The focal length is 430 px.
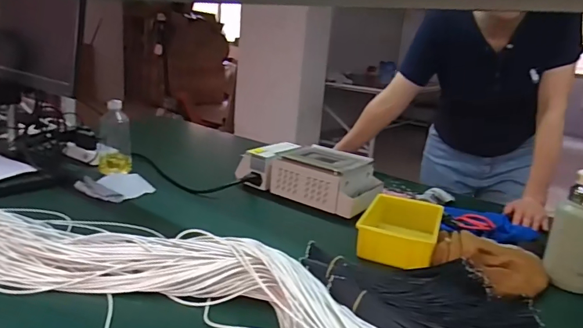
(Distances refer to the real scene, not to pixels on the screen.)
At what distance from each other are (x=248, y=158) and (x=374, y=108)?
1.248ft

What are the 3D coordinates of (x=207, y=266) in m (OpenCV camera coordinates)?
(-0.117, 0.143, 0.607)

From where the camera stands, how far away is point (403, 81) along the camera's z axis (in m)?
1.124

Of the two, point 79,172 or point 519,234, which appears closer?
point 519,234

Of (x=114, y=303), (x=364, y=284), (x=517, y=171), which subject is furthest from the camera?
(x=517, y=171)

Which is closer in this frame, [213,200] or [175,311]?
[175,311]

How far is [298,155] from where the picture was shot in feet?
3.269

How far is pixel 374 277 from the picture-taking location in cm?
66.5

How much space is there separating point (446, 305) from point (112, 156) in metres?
0.862

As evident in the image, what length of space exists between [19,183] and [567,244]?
41.49 inches

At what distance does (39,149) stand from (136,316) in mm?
709

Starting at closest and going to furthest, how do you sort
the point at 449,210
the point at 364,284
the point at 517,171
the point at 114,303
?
1. the point at 114,303
2. the point at 364,284
3. the point at 449,210
4. the point at 517,171

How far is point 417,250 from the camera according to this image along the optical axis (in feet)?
2.405

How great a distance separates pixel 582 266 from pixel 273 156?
24.69 inches

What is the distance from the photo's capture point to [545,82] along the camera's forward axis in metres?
1.037

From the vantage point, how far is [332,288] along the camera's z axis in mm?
586

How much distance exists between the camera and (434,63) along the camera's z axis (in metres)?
1.151

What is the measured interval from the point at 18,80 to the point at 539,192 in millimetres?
1166

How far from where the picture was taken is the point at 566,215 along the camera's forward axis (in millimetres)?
718

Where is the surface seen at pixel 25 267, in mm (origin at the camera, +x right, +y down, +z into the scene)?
(-375, 146, 611)

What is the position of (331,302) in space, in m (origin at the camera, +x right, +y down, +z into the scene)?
(0.051, 0.173, 0.546)

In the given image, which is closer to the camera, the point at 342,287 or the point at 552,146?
the point at 342,287

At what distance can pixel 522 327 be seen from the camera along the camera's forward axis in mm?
549
